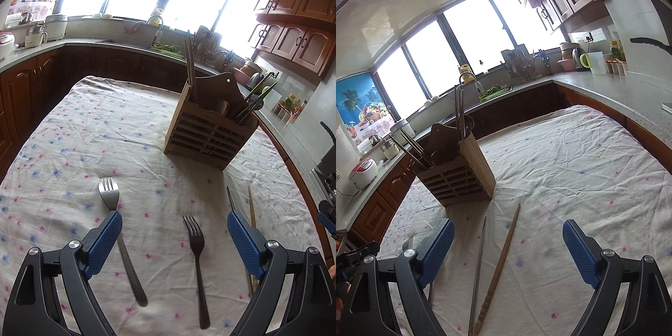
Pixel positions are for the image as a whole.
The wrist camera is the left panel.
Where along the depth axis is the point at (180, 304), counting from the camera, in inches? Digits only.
5.6
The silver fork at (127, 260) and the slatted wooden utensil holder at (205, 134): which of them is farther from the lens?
slatted wooden utensil holder
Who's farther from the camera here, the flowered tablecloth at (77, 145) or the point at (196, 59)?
point at (196, 59)
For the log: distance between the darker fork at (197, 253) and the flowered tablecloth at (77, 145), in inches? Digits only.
10.5
